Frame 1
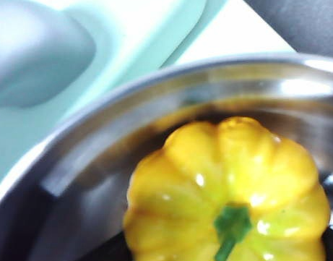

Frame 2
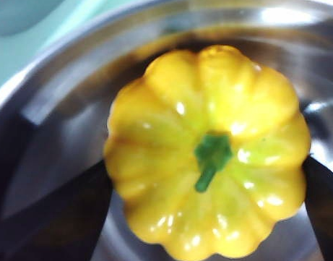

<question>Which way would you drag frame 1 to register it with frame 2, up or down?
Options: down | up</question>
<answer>up</answer>
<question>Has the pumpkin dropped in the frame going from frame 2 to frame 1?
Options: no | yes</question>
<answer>yes</answer>
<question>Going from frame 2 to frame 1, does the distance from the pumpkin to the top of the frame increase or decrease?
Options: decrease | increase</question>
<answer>increase</answer>
